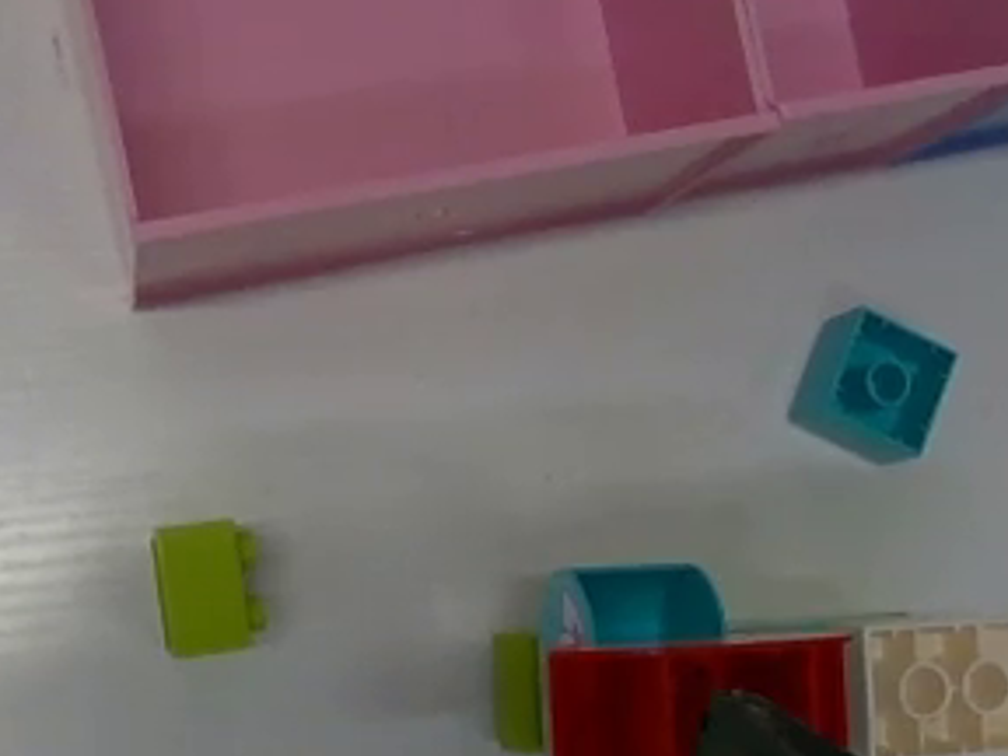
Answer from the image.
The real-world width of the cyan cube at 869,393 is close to 0.04 meters.
